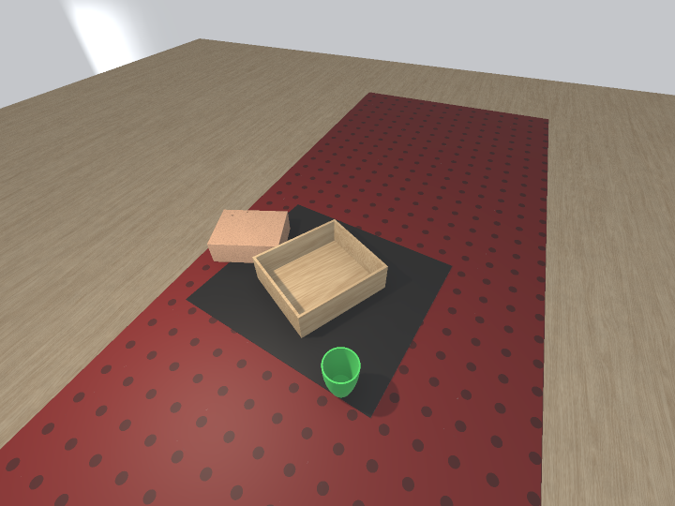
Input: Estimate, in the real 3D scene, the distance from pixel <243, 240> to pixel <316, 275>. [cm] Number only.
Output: 18.1
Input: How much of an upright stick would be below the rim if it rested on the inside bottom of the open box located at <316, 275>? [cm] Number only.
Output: 6.1
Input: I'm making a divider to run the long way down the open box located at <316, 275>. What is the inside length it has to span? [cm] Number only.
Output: 19.9
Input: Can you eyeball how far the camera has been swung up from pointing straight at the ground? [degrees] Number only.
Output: 45
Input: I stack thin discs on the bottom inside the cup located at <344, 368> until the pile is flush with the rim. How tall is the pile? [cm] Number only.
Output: 7.2
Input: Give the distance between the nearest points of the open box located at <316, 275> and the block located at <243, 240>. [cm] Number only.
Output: 0.7
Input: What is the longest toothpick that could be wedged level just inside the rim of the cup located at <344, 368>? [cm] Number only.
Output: 5.5
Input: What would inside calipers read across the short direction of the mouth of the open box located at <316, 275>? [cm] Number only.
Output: 17.5
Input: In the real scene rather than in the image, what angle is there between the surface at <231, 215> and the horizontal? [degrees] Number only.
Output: 0
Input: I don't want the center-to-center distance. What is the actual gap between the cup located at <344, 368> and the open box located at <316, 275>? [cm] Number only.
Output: 8.9
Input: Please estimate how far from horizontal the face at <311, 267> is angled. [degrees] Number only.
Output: 0
